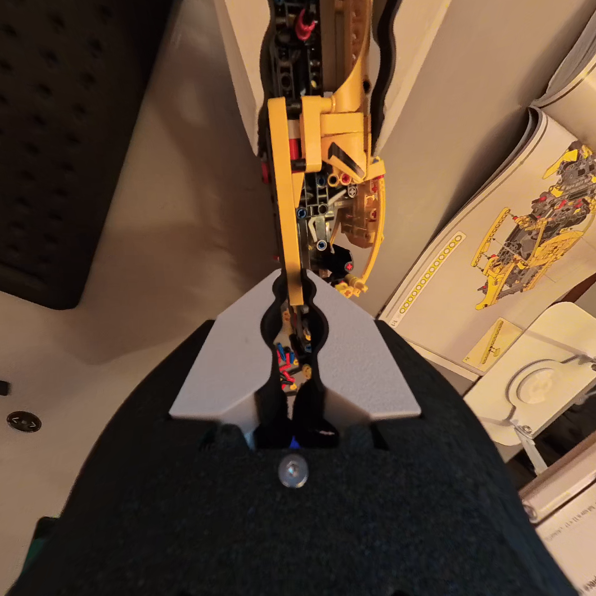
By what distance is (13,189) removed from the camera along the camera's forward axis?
0.200 m

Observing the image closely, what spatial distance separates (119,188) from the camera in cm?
22.4

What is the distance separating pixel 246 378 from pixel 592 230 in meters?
0.380

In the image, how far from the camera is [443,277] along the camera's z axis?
0.288 meters

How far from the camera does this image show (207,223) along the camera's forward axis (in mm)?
243

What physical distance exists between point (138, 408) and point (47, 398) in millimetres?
356

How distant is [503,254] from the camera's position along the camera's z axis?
0.914ft

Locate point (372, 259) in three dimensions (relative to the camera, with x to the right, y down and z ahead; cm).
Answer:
(5.1, -2.6, 17.3)

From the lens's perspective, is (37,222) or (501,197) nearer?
(37,222)

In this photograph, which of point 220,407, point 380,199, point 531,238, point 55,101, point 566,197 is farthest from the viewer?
point 531,238

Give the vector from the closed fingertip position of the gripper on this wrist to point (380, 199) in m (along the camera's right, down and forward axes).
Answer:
(0.054, -0.048, 0.009)

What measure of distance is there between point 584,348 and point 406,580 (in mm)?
494

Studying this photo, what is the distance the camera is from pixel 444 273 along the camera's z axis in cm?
28.7

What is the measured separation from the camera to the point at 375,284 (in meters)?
0.286

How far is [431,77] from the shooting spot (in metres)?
0.217

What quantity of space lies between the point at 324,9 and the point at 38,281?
300mm

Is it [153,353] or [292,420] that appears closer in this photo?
[153,353]

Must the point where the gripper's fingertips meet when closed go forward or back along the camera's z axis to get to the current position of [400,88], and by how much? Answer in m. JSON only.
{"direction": "back", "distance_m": 0.042}

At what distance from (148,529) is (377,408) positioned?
52mm

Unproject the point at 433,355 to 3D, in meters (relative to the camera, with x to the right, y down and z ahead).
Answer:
(0.179, 0.076, 0.331)

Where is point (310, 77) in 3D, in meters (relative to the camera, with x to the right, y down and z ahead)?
(0.006, -0.113, 0.128)

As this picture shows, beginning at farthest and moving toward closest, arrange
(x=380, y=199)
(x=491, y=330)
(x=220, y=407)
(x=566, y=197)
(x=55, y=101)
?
(x=491, y=330) → (x=566, y=197) → (x=55, y=101) → (x=380, y=199) → (x=220, y=407)

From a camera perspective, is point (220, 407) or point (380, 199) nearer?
point (220, 407)

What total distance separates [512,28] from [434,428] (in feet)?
1.087

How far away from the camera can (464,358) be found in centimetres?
33.7

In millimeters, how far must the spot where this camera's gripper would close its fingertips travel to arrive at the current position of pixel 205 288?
151

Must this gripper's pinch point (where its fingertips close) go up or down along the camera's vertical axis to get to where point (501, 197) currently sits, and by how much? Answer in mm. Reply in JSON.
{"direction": "up", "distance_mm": 81}
